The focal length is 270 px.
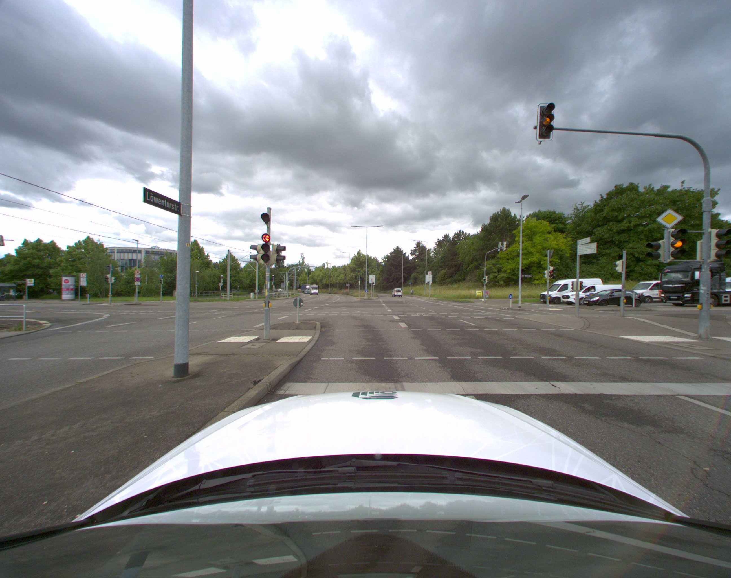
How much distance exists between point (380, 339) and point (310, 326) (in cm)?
356

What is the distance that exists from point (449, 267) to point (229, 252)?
57.2m

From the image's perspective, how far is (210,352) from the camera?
21.4 feet

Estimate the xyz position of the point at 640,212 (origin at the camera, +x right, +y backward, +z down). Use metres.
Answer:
(40.27, -40.77, -10.97)

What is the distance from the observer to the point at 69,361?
19.8ft

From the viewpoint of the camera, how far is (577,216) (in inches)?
2058

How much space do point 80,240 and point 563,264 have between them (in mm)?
89813

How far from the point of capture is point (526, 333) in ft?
30.0

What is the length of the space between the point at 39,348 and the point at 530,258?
2027 inches

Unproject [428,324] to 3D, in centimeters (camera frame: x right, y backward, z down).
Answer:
(242, -1149, 154)

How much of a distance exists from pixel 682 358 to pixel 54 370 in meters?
12.8

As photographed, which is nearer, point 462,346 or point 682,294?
point 462,346

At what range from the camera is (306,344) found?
738 cm

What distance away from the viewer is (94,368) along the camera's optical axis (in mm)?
5409

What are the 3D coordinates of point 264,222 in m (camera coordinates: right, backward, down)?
(-3.08, -7.93, -1.85)

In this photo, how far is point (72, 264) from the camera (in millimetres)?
51735

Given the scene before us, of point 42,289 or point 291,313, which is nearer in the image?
point 291,313

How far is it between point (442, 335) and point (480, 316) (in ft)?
23.0

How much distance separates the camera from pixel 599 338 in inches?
319

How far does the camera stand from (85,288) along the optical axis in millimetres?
44612

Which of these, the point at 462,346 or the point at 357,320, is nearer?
the point at 462,346

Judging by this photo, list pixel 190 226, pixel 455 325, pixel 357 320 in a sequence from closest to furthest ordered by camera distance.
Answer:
pixel 190 226, pixel 455 325, pixel 357 320

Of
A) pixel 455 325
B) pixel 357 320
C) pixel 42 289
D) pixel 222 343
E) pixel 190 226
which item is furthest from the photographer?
pixel 42 289
